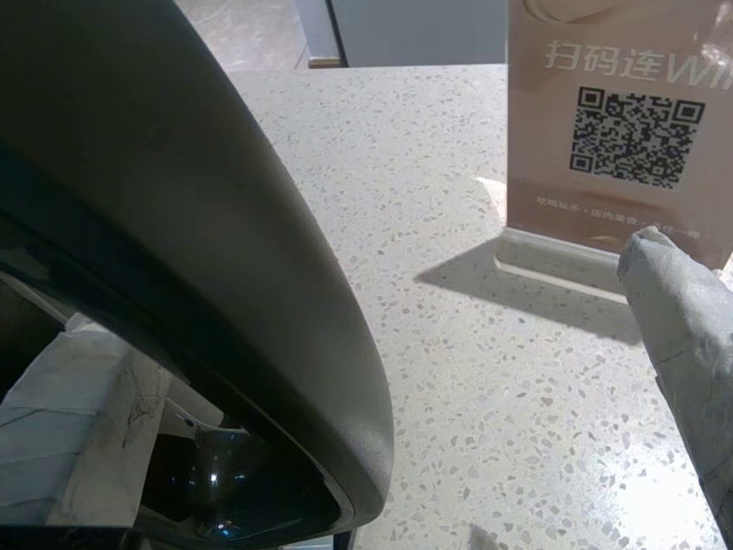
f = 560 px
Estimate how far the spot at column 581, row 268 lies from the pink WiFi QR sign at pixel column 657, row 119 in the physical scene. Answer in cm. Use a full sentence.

Taking depth into account, the pink WiFi QR sign at pixel column 657, row 119 and the spot at column 581, row 268 are 8.8 cm apart.

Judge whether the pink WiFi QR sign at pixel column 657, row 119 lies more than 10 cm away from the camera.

Yes

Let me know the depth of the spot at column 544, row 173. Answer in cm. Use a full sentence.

The camera is separated from the spot at column 544, row 173 by 23.8 cm.

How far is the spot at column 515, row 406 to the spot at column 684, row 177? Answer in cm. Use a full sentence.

A straight line from the spot at column 515, row 406 to the spot at column 684, row 177 would be 11.4 cm long.

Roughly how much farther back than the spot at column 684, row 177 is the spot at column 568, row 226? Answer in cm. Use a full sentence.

Measured from the camera, the spot at column 568, row 226 sits behind the spot at column 684, row 177 by 4.2 cm.

